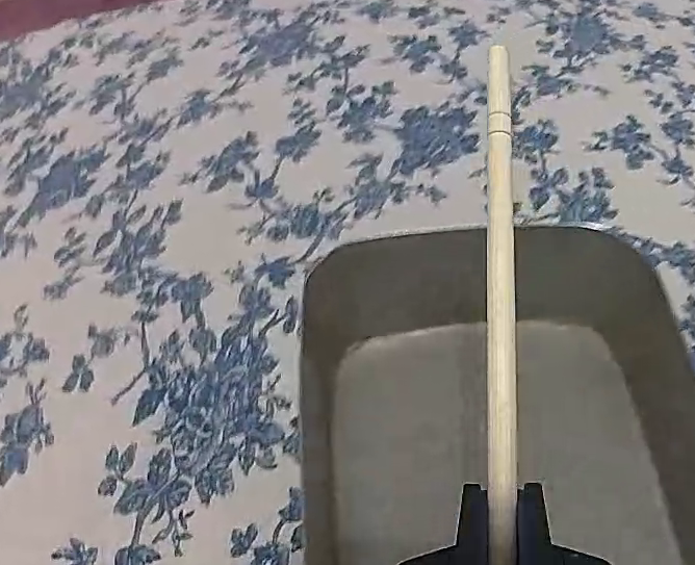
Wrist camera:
Looking at pixel <3, 0> and pixel <629, 161>, the one further back is pixel <3, 0>.
The 3D distance between pixel <629, 161> and pixel <380, 535> comes to 24.7 cm.
Measured from the camera, pixel <174, 534> is 21.5 cm away.
Seen from the camera, pixel <201, 239> lies at a depth of 31.7 cm.
